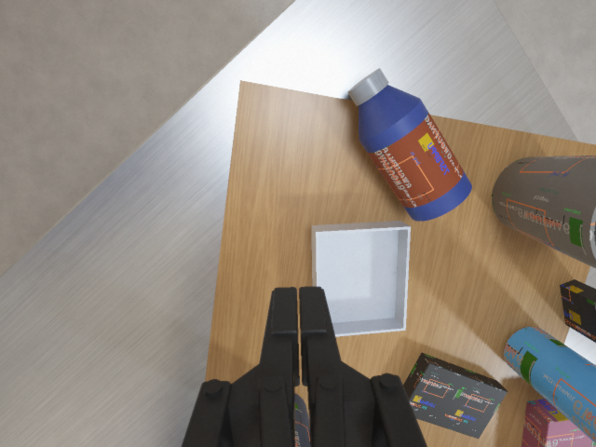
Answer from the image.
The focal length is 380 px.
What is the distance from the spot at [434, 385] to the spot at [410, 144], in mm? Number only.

250

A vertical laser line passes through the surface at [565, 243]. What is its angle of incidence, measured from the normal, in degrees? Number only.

86

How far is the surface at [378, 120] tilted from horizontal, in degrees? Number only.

46

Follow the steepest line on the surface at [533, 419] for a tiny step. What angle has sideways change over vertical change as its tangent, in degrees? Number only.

0

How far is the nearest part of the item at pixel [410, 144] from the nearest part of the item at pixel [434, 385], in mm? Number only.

153

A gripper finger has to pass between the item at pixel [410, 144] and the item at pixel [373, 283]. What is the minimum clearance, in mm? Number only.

7

